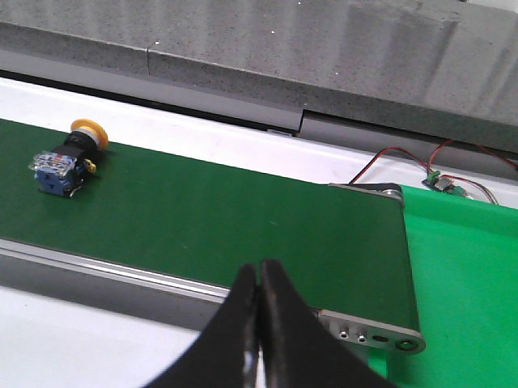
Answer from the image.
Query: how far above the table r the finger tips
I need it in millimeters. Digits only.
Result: 239
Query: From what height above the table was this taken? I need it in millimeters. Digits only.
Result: 341
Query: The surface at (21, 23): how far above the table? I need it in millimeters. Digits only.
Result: 95
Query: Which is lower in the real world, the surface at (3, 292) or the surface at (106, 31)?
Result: surface at (3, 292)
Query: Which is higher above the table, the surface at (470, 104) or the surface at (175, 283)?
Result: surface at (470, 104)
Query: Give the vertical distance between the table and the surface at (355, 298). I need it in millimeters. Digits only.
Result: 70
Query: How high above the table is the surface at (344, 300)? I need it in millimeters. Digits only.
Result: 70
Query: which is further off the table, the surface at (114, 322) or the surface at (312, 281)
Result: surface at (312, 281)
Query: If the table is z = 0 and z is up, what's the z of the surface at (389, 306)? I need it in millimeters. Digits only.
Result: 70
